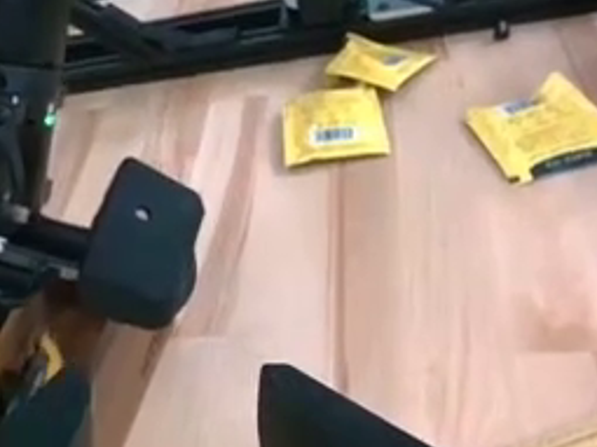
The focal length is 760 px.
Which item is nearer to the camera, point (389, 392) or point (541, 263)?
point (389, 392)

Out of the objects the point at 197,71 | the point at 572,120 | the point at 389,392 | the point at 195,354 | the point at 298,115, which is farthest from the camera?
the point at 197,71

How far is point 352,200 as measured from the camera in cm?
47.4

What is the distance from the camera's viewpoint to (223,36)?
0.621m

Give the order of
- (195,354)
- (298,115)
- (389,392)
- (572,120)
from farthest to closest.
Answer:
(298,115), (572,120), (195,354), (389,392)

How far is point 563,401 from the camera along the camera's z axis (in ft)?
1.148

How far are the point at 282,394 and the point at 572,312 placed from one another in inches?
12.56

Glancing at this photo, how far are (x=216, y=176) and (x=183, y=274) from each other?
0.767ft

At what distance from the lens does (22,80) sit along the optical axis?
26.6cm

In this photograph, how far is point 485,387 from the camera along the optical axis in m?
0.360

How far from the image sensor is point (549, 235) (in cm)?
42.8

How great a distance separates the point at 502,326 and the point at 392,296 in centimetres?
5.4

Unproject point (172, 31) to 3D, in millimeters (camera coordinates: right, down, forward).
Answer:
(-107, -161, 644)

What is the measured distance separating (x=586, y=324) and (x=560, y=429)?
61mm

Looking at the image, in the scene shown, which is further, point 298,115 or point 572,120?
point 298,115

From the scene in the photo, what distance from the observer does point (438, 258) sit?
42.7 centimetres

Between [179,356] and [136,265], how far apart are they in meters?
0.130

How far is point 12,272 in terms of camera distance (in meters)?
0.279

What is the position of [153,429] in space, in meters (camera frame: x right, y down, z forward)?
(-0.070, 0.101, 0.362)

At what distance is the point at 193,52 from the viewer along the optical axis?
62.1 centimetres

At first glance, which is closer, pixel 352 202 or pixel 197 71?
pixel 352 202

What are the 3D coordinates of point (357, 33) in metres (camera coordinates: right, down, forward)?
(0.039, -0.141, 0.604)

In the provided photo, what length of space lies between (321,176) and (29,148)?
9.71 inches
